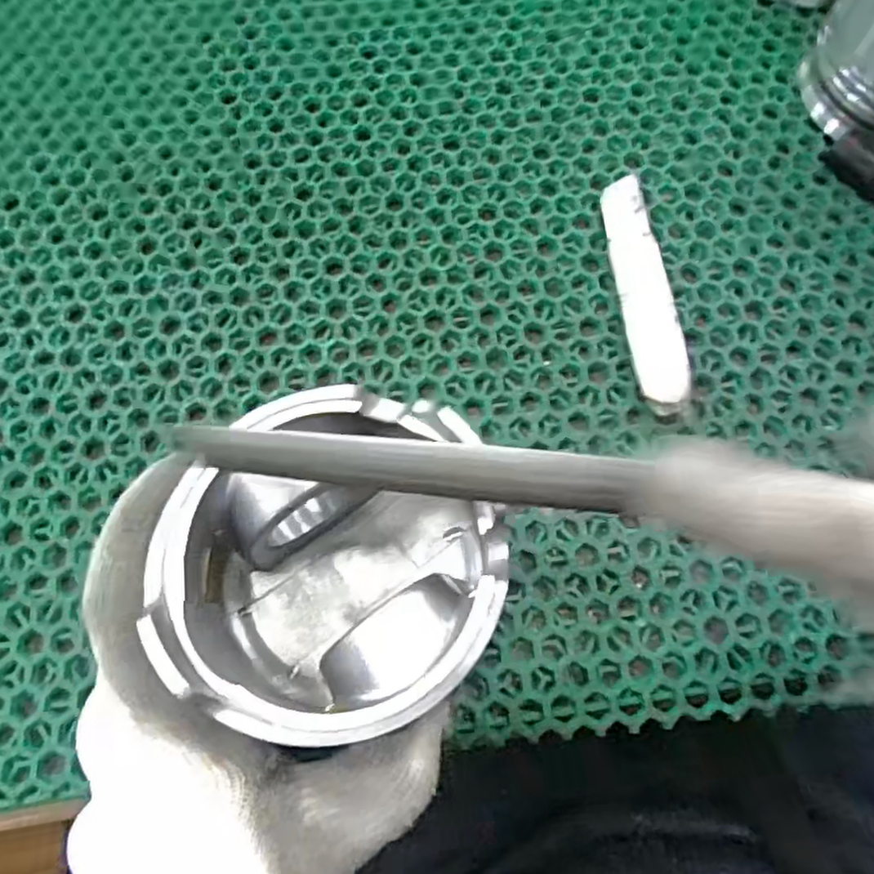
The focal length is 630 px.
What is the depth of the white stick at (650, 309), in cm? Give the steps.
Edges: (619, 178), (672, 414)
Real size ~ 10.3 cm
Size in pixels = sqrt((672 - 619)**2 + (414 - 178)**2) = 242 px
Depth = focal length * real size / size in pixels = 630 * 10.3 / 242 = 26.8 cm
